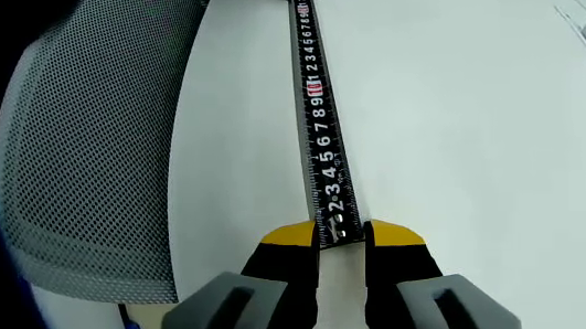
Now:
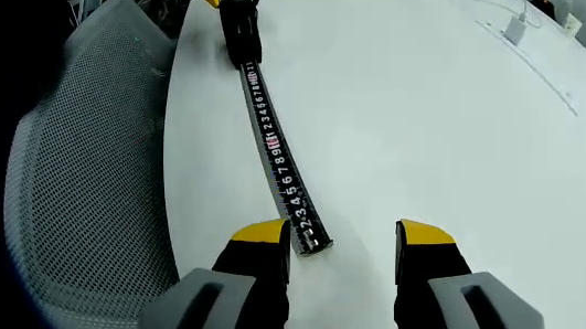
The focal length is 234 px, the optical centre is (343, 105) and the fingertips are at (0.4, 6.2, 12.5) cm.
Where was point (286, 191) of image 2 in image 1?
[319, 156]
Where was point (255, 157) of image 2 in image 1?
[289, 103]
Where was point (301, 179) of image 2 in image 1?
[342, 141]
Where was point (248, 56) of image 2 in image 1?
out of view
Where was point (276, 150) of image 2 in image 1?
[317, 99]
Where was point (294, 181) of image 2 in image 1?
[332, 145]
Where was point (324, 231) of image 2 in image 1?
[357, 220]
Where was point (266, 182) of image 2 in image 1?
[296, 135]
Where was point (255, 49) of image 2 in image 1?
out of view
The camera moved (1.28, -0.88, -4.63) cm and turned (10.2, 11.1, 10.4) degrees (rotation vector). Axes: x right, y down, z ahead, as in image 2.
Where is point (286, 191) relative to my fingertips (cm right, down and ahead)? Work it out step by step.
In image 1: (319, 156)
Lens distortion: too large to triangulate
Depth ~ 17.4 cm
Right of the camera ~ -4.6 cm
Down from the camera ~ 6.9 cm
Offset = (right, down, depth) - fingertips = (-4.6, 6.9, 17.4) - (0.4, 6.2, 12.5) = (-5.0, 0.7, 4.9) cm
Between the fingers? no
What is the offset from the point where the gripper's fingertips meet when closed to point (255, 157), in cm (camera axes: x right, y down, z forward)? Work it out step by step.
In image 1: (289, 103)
Lens distortion: too large to triangulate
Depth ~ 20.0 cm
Right of the camera ~ -8.1 cm
Down from the camera ~ 4.8 cm
Offset = (right, down, depth) - fingertips = (-8.1, 4.8, 20.0) - (0.4, 6.2, 12.5) = (-8.5, -1.4, 7.5) cm
Between the fingers? no
